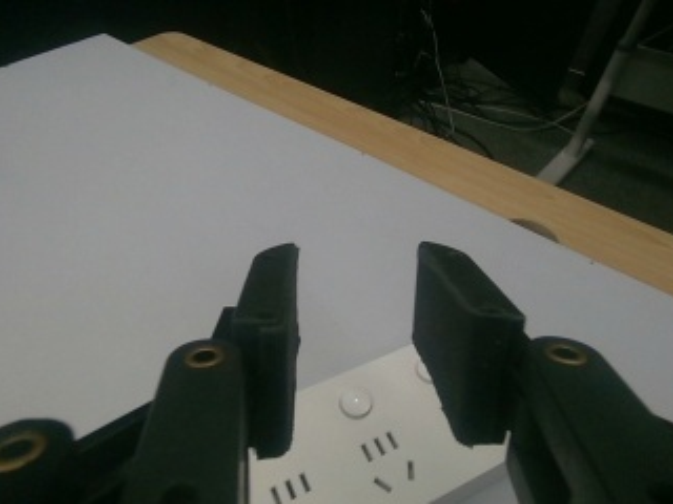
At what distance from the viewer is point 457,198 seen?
0.37 m

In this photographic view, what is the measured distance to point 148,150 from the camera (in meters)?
0.39

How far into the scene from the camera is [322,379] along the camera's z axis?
0.826 ft

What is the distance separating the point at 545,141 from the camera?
1.50 m

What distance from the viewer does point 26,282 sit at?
282 mm

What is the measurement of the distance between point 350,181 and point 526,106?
149.9cm

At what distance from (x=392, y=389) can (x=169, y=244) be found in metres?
0.18

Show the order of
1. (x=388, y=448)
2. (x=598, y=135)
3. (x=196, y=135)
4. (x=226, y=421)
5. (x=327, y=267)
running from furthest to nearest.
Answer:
(x=598, y=135) → (x=196, y=135) → (x=327, y=267) → (x=388, y=448) → (x=226, y=421)

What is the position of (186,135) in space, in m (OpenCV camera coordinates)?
(-0.136, -0.106, 0.405)

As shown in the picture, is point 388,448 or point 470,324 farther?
point 388,448

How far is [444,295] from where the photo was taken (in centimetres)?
8.1

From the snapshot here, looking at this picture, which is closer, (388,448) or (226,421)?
(226,421)

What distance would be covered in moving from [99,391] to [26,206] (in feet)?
0.59

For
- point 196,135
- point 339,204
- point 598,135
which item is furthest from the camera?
point 598,135

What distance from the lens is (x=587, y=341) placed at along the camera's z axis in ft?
0.93

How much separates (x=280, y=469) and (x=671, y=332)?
255 mm

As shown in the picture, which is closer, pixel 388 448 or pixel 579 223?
pixel 388 448

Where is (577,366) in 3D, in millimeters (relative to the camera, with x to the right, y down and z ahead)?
(34, 16, 66)

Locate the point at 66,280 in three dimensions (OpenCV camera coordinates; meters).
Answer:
(-0.175, 0.018, 0.285)

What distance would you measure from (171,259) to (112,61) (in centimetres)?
32.8

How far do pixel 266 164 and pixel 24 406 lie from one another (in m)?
0.24

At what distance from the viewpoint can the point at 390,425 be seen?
20.5 cm

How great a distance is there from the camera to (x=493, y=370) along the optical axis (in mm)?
74
